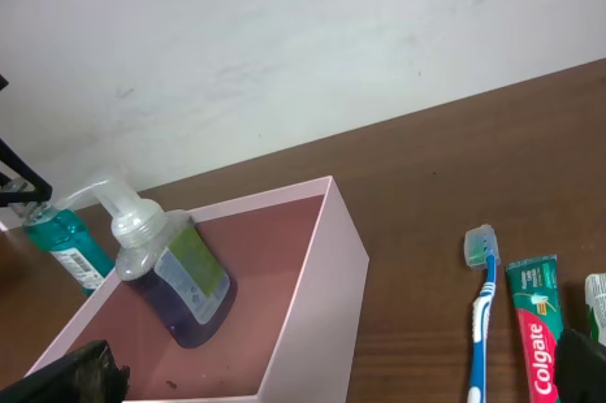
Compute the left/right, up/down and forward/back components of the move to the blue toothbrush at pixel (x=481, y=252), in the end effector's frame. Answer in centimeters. Right by 12.3 cm, then down by 9.3 cm, then forward by 20.6 cm
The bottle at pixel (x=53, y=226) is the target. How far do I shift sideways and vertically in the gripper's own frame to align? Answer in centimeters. Left by 26.5 cm, then down by 11.9 cm
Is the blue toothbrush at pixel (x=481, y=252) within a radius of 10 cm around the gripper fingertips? No
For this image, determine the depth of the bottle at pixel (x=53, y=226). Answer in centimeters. 41.8 cm
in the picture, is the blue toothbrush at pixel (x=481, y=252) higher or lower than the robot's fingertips Higher
